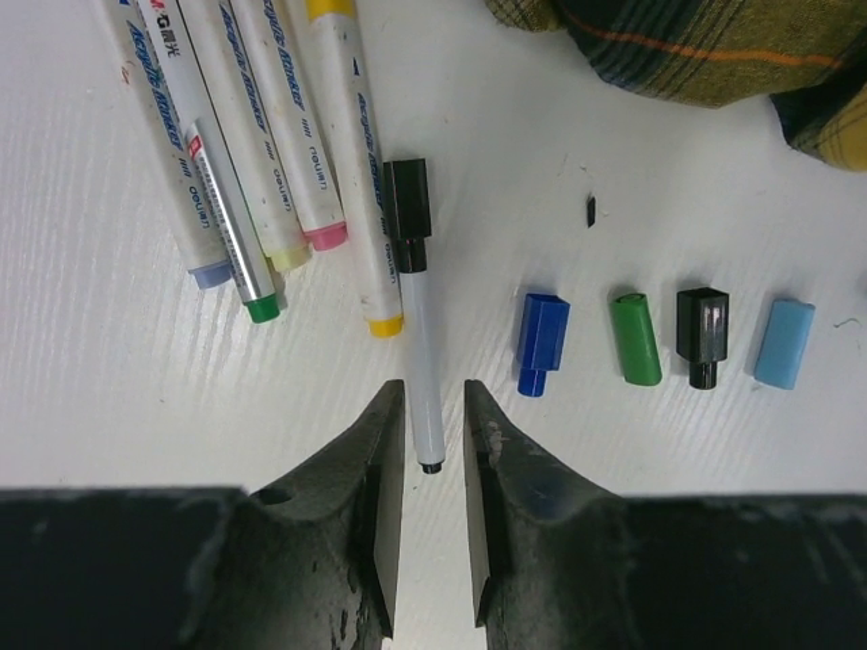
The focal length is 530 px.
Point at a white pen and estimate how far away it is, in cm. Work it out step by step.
Pixel: (263, 20)
Endpoints: (271, 128), (314, 115)
Span in pixels = sqrt((314 - 271)**2 + (128 - 115)**2) = 45 px
Real span ~ 1.3 cm
Distance = focal length * real span / span in pixels = 530 * 1.3 / 45 = 15.3 cm
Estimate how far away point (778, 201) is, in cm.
17.6
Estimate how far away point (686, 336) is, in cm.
18.0
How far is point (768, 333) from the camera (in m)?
0.185
